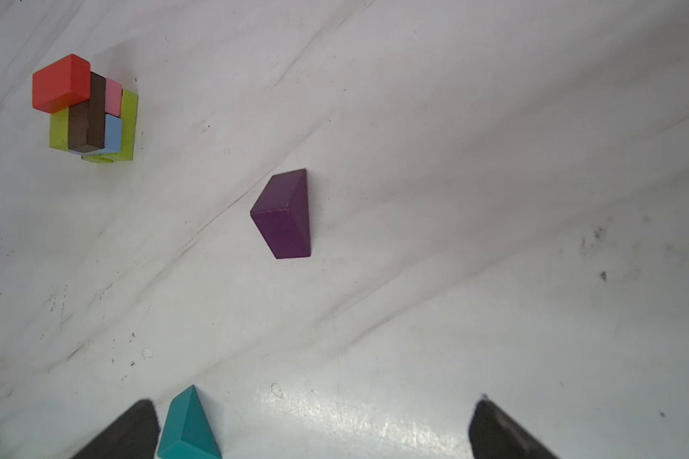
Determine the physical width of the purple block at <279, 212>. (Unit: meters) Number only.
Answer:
0.037
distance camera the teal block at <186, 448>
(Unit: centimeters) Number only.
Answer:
23.7
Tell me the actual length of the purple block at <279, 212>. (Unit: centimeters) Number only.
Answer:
5.6
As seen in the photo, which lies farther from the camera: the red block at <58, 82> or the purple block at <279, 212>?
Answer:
red block
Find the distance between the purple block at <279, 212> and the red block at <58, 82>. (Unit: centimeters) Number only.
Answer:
22.4
